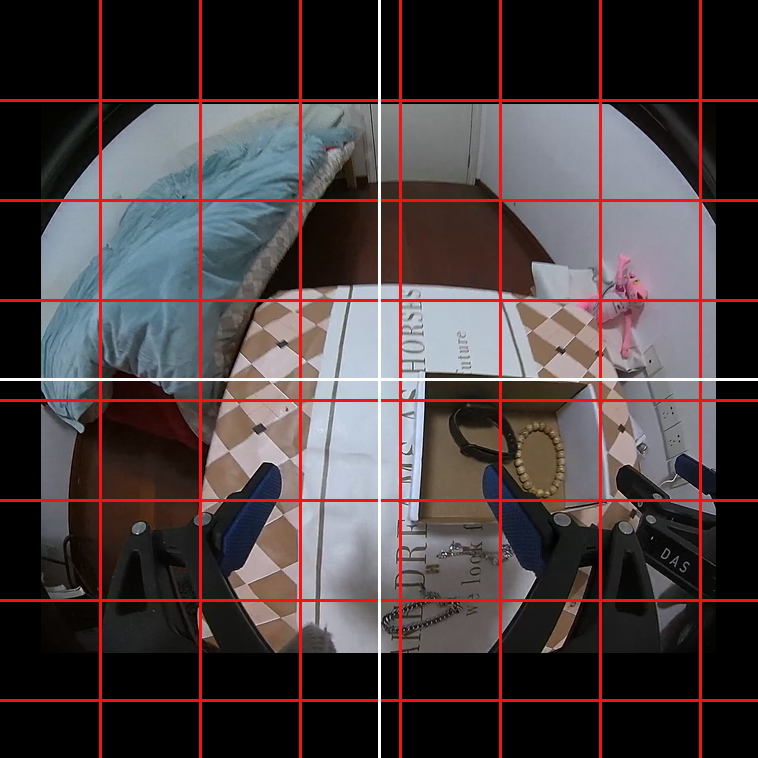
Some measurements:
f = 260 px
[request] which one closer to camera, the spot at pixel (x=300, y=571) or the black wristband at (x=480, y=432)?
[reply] the spot at pixel (x=300, y=571)
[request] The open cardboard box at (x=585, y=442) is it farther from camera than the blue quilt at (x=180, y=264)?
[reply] no
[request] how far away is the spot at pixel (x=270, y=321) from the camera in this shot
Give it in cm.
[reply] 34.6 cm
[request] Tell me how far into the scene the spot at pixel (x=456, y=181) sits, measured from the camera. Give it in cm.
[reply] 163.4 cm
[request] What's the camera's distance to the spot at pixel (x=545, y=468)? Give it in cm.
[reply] 22.8 cm
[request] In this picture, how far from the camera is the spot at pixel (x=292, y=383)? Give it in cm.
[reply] 29.5 cm
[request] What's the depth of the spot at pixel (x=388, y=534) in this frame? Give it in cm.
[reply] 21.5 cm
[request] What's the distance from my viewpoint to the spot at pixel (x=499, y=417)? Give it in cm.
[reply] 23.9 cm
